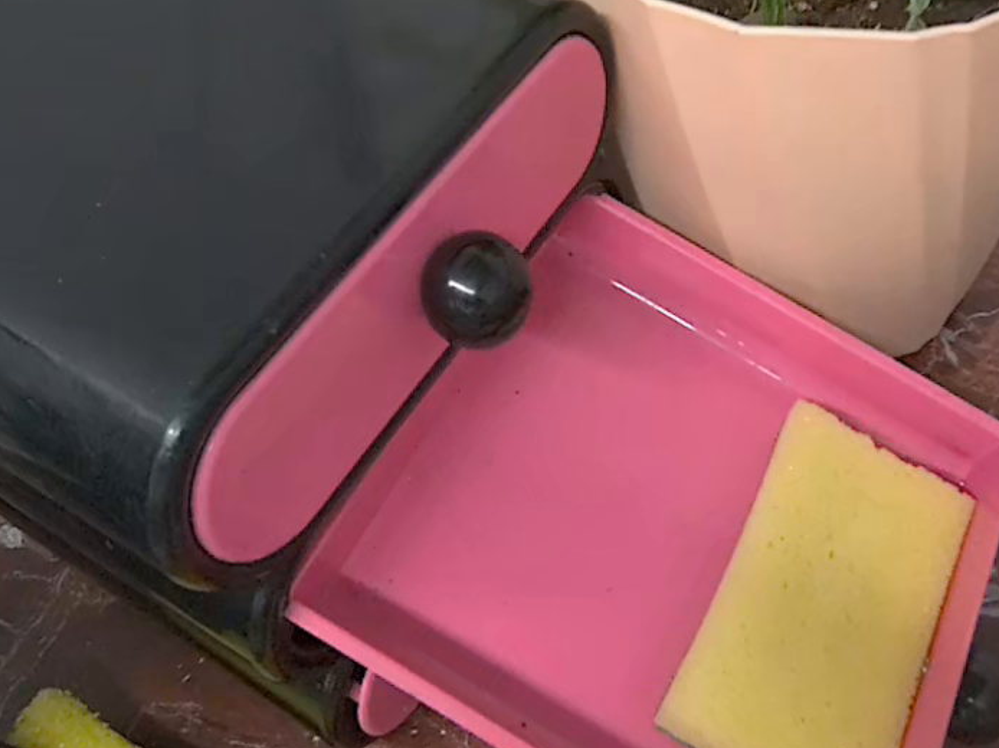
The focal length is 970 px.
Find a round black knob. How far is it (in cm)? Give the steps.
Position in the image: (477, 275)
Edge pixels: (476, 232), (476, 345)
Size in the image = 345 - 232 = 113 px
True size ~ 2.8 cm
Depth = focal length * true size / size in the image = 970 * 2.8 / 113 = 24.0 cm
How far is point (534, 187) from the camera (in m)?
0.30
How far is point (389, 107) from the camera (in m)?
0.26
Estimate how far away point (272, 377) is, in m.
0.23
